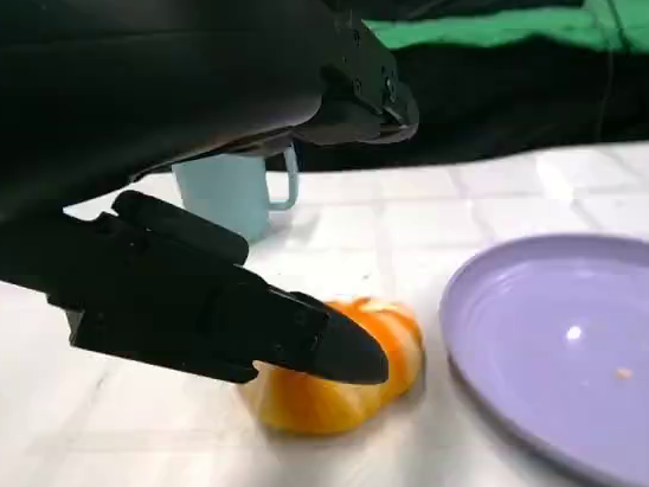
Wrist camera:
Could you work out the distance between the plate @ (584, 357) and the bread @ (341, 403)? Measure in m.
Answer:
It's about 0.149 m.
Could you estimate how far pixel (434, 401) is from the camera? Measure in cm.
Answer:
25.2 cm.
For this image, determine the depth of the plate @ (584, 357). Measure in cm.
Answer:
About 26.5 cm.
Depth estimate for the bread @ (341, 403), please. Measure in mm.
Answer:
220 mm or so.
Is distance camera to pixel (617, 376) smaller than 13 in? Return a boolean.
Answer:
true
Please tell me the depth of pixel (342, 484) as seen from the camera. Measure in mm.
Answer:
215 mm or so.
